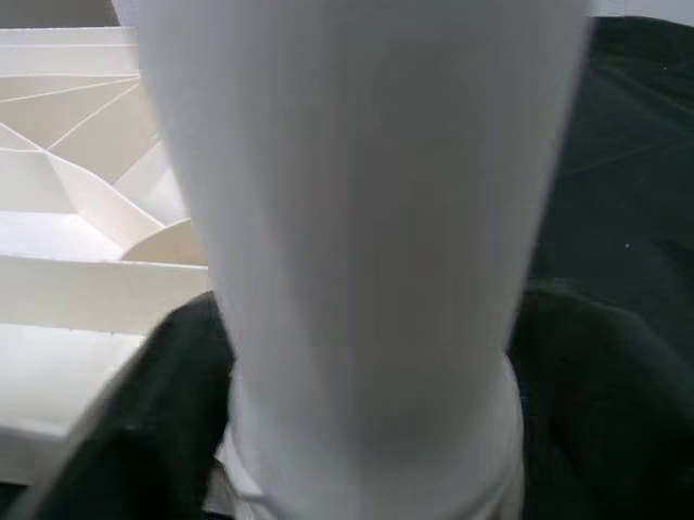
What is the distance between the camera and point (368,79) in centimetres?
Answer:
~4.0 cm.
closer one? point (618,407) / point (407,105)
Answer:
Point (407,105).
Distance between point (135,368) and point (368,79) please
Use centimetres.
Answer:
~5.1 cm.
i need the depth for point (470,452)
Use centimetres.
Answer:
~5.9 cm.
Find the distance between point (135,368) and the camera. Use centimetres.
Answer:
~6.2 cm.
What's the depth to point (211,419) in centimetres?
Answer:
~6.3 cm.
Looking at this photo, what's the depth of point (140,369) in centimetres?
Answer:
~6.2 cm.
